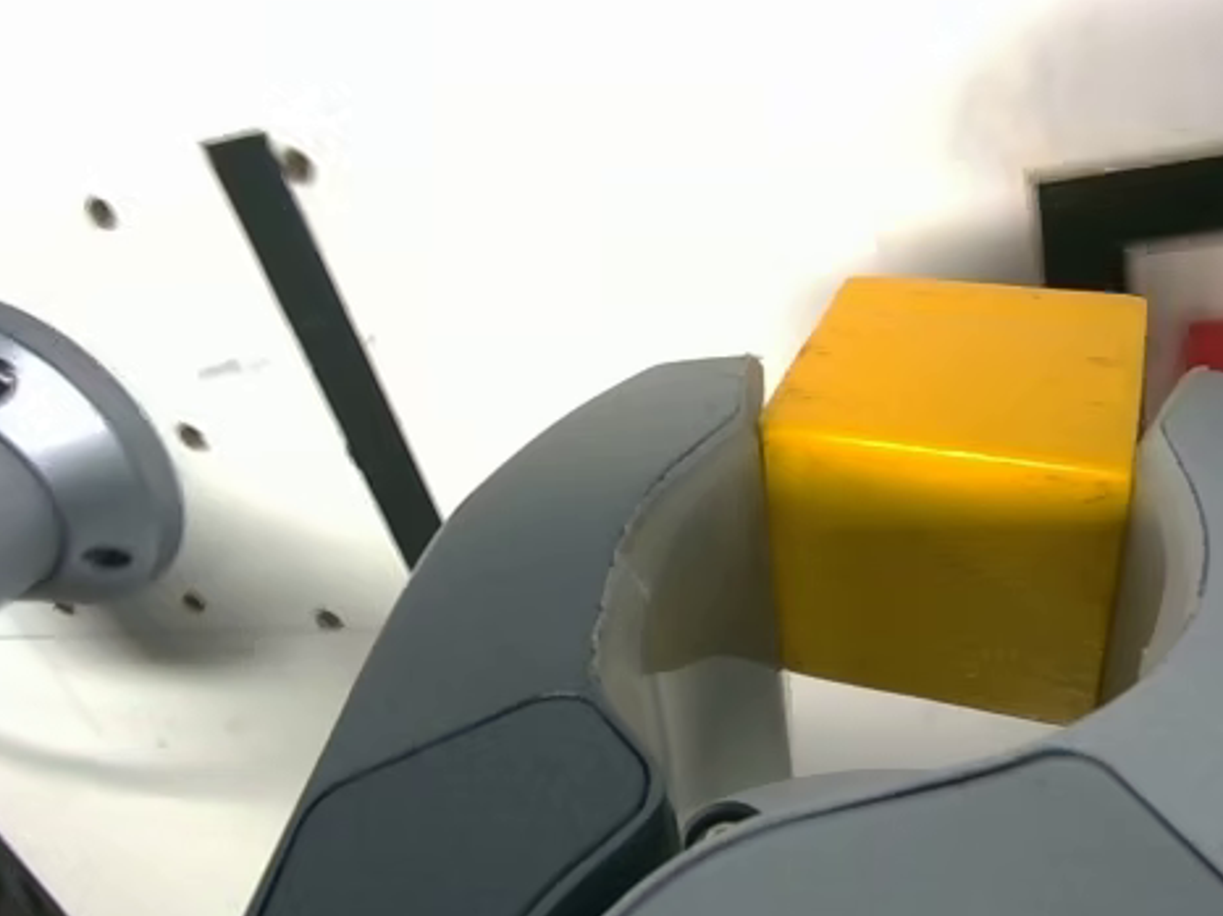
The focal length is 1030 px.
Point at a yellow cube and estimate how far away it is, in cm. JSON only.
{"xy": [969, 463], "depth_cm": 10.2}
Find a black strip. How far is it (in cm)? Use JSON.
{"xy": [248, 166], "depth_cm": 24.7}
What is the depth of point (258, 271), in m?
0.262
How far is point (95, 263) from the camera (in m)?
0.273
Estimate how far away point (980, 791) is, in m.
0.061
